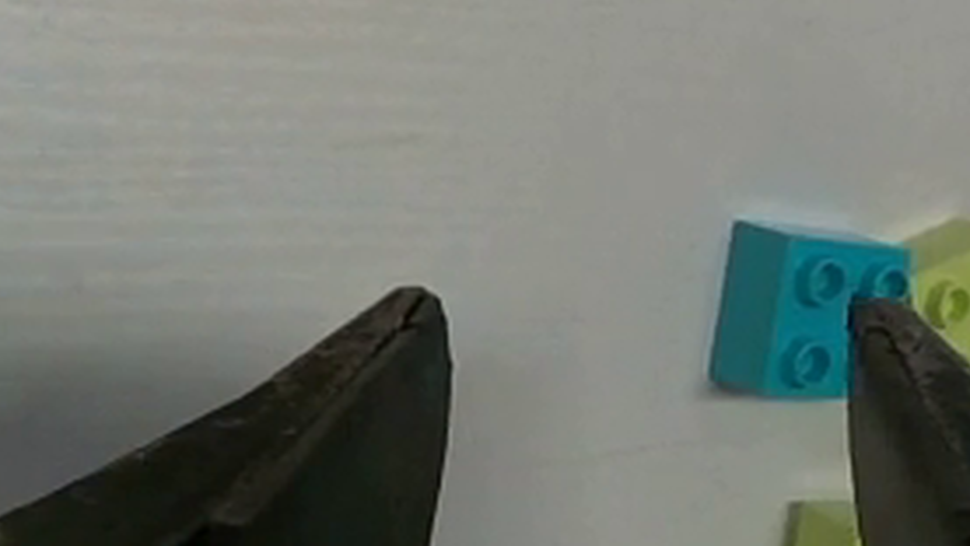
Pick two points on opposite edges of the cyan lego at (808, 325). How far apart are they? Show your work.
Physical size ≈ 3.1 cm
Edges: (797, 397), (824, 235)
Size in the image = √((824 − 797)² + (397 − 235)²) = 164 px
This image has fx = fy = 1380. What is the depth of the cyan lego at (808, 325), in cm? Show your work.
Distance = focal length × physical size ÷ size in the image = 1380 × 3.1 ÷ 164 = 26.1 cm
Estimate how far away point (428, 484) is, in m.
0.14
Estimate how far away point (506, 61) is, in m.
0.24
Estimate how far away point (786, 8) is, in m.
0.28
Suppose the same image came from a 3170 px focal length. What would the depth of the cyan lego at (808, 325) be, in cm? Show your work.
Distance = focal length × physical size ÷ size in the image = 3170 × 3.1 ÷ 164 = 59.9 cm
